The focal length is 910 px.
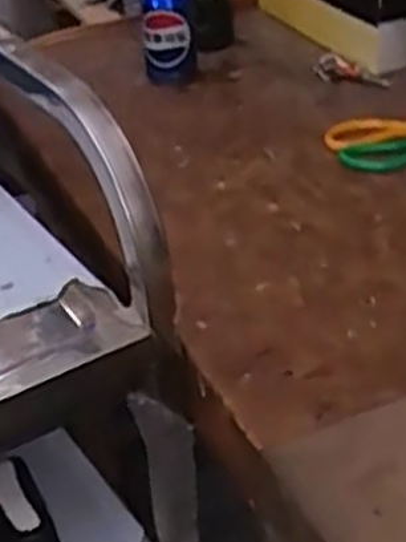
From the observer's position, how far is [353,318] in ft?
2.33

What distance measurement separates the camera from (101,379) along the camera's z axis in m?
0.65

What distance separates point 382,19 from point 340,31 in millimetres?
85

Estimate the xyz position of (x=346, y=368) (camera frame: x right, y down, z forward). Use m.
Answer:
(0.105, 0.072, 0.663)

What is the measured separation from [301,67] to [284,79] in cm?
2.7

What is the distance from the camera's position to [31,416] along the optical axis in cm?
62.6

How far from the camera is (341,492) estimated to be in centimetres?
57.3

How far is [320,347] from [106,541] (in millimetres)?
310

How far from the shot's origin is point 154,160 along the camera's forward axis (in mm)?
946

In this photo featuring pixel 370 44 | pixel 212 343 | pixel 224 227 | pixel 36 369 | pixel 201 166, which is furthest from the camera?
pixel 370 44

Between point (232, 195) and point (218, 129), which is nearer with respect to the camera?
point (232, 195)

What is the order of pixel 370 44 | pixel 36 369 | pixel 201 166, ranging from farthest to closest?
1. pixel 370 44
2. pixel 201 166
3. pixel 36 369

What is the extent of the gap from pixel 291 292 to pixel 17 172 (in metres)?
0.52

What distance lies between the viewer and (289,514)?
0.59 meters

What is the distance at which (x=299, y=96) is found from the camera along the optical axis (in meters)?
1.07

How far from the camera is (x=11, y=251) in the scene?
2.485ft

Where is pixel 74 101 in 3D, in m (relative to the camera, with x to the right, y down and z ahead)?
(-0.096, -0.126, 0.681)

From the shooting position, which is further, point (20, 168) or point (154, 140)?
point (20, 168)

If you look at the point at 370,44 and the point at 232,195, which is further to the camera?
the point at 370,44

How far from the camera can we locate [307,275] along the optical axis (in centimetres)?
76.0

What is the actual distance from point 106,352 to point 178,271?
0.15m

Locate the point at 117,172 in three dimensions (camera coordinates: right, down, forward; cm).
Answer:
(-6.1, -7.1, 65.0)

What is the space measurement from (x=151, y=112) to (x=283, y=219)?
10.92 inches
